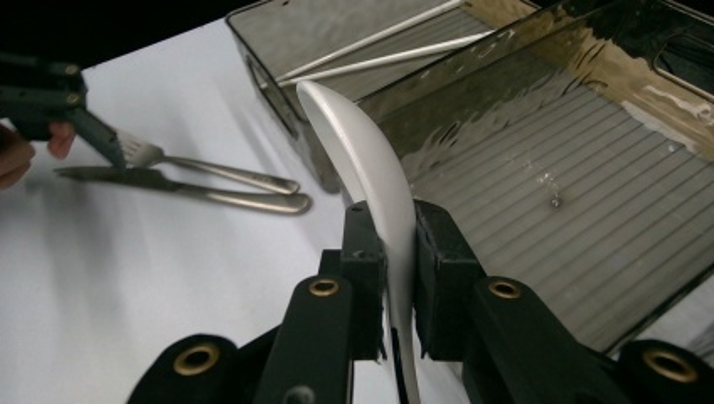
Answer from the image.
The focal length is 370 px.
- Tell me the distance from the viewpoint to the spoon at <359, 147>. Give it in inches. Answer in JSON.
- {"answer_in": 3.5}
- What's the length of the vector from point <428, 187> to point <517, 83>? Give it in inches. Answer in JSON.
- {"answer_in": 4.1}
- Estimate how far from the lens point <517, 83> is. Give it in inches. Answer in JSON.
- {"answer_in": 10.8}
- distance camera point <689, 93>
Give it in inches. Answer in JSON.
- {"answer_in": 10.2}
